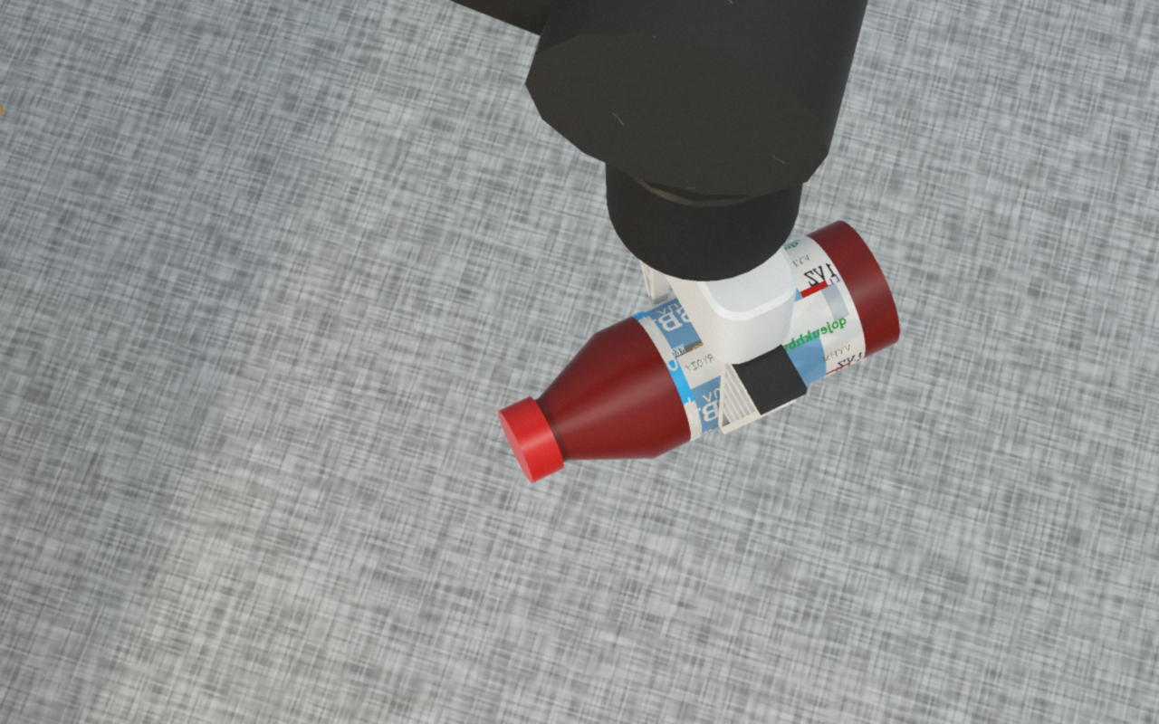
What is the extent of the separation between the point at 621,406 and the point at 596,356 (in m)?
0.022

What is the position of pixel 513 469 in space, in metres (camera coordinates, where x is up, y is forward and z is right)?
(-0.083, 1.657, -0.051)

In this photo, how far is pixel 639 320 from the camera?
2.619 feet

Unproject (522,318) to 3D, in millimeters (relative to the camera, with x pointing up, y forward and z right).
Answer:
(35, 1703, -45)

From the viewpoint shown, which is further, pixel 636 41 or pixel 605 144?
pixel 605 144

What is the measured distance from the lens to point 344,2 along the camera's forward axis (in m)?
1.810

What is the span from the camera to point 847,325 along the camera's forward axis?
79.7 centimetres

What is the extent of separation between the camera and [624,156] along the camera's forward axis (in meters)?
0.578

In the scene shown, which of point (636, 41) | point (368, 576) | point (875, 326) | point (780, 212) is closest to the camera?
point (636, 41)

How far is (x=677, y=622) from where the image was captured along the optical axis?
1.612 metres

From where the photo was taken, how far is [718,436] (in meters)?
1.666

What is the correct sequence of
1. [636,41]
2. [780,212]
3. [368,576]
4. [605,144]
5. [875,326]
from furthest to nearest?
[368,576], [875,326], [780,212], [605,144], [636,41]

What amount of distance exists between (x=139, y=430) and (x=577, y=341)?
0.348 meters

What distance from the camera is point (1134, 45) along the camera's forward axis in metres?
1.789

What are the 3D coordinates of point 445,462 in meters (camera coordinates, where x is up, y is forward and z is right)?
(-0.078, 1.660, -0.104)

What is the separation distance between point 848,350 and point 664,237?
17.7 centimetres

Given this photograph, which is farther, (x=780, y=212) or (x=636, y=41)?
(x=780, y=212)

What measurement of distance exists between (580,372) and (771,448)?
2.899ft

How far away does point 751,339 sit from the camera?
68.7 centimetres

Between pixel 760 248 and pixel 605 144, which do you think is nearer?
pixel 605 144

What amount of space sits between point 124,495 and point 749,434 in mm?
484

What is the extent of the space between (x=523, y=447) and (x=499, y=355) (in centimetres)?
90.7

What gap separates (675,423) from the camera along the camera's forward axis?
79.0cm
